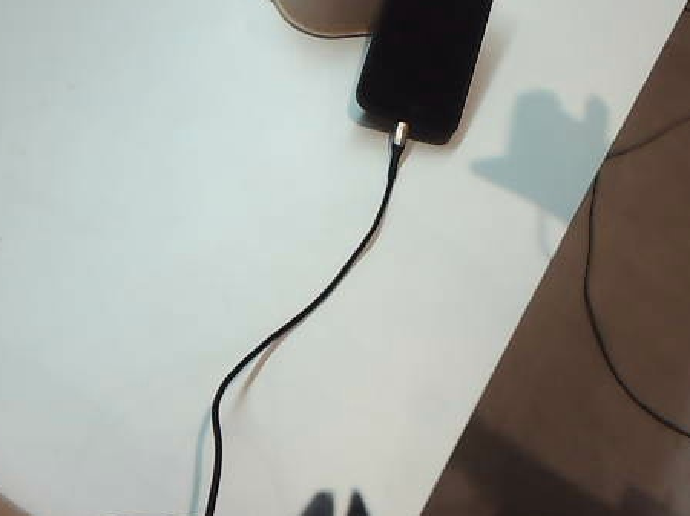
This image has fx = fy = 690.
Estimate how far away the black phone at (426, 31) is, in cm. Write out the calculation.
True span ≈ 8.0 cm
Edges: (378, 18), (478, 46)
Apparent span = √((478 − 378)² + (46 − 18)²) = 104 px
Depth = focal length × true span / apparent span = 690 × 8.0 / 104 = 53.1 cm
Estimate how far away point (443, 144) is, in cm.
52.5
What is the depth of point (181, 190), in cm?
45.7
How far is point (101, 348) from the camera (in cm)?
39.5
